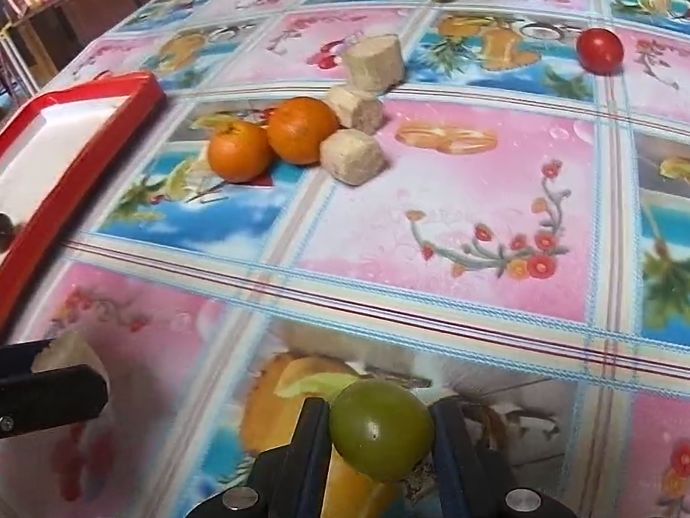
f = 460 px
Question: Measuring each object's horizontal distance from the right edge of the image, which is closer, the green fruit at (x=381, y=428) or the dark fruit at (x=0, y=231)?
Answer: the green fruit

Question: Using a heat-style depth colormap where near is light and far is dark, would the dark fruit at (x=0, y=231) or the green fruit at (x=381, y=428) be the lighter patch? Answer the dark fruit at (x=0, y=231) or the green fruit at (x=381, y=428).
Answer: the green fruit

Question: A speaker who always confuses left and right asks for 'the left one' of the red tomato at (x=599, y=50) and the green fruit at (x=381, y=428) in this picture. Which do they actually want, the red tomato at (x=599, y=50) or the green fruit at (x=381, y=428)?
Answer: the red tomato

Question: If the dark fruit at (x=0, y=231) tows the red tomato at (x=599, y=50) behind it, which way is the pair heading in the image, left or right?
Answer: left

